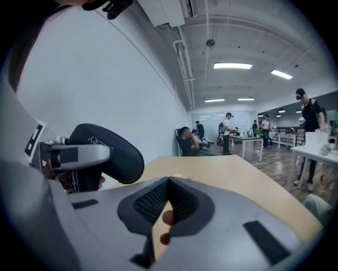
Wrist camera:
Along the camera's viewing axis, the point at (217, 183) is 0.382m out.
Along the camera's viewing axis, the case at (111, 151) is 0.096m out.
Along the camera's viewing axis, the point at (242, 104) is 3.783m out.
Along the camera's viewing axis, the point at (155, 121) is 1.084m out.
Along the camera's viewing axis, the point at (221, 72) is 2.483m out.
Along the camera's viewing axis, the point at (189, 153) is 1.563m out.
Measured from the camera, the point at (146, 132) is 0.891m away.
